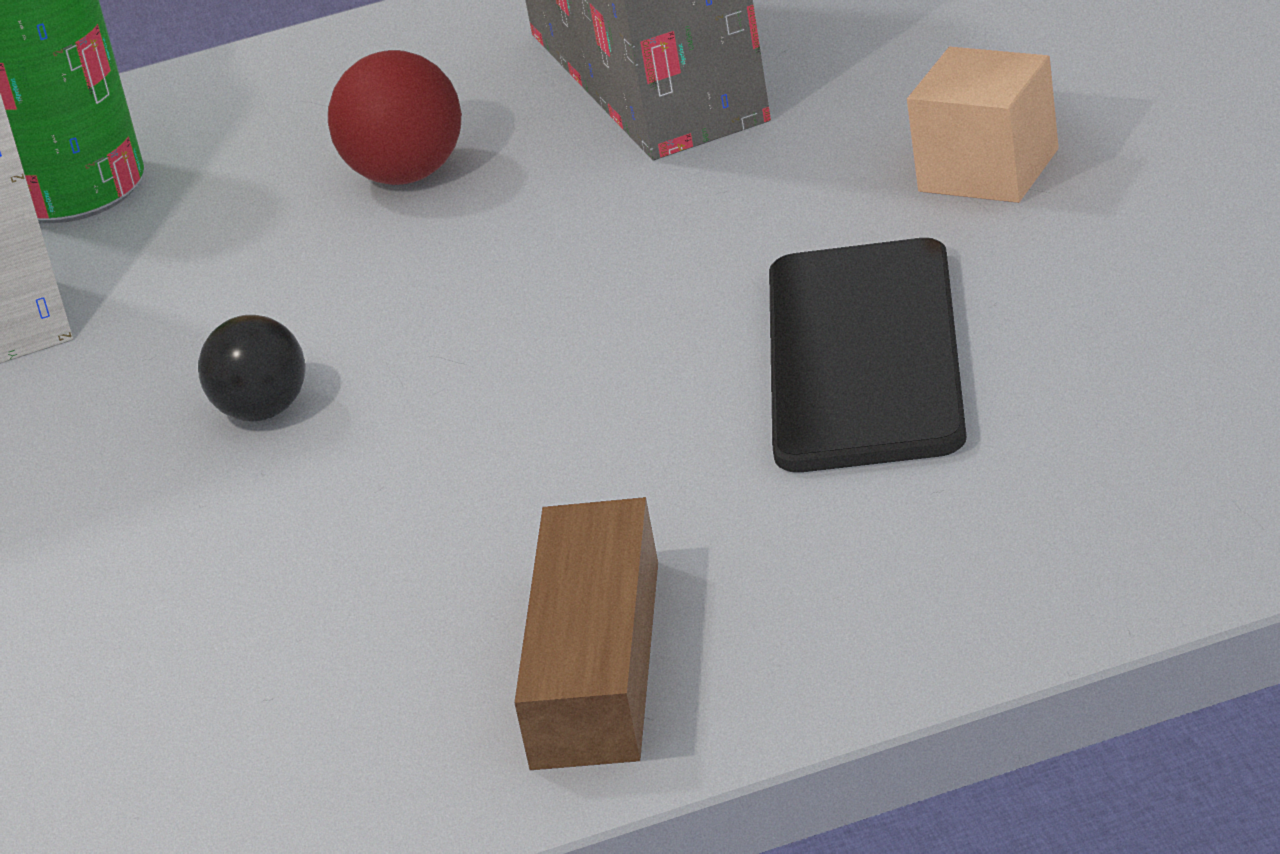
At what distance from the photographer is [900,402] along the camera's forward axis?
1.234 m

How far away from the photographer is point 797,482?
1215 millimetres

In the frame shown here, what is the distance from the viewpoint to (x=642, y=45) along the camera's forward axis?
1408mm

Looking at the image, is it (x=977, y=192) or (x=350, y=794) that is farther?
(x=977, y=192)

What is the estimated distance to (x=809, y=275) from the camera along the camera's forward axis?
1.321 metres

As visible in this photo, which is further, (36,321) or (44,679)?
(36,321)

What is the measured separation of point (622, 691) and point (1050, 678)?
5.71 inches

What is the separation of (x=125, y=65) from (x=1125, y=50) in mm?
2163

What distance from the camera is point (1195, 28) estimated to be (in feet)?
4.798

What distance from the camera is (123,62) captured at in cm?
347.4

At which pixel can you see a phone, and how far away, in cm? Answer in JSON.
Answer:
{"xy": [864, 356], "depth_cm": 126.4}

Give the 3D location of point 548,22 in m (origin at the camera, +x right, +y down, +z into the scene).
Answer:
(-0.043, -0.189, 1.524)

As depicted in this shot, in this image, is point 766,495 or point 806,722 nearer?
point 806,722

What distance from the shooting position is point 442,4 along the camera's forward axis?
160.5 cm

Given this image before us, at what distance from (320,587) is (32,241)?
0.802 feet

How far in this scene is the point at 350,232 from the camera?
1.427 metres

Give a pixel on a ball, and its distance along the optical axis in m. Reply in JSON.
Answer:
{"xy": [251, 367], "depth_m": 1.282}

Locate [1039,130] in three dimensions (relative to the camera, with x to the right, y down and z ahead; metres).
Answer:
(0.168, -0.125, 1.367)

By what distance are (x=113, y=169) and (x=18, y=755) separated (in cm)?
39.6
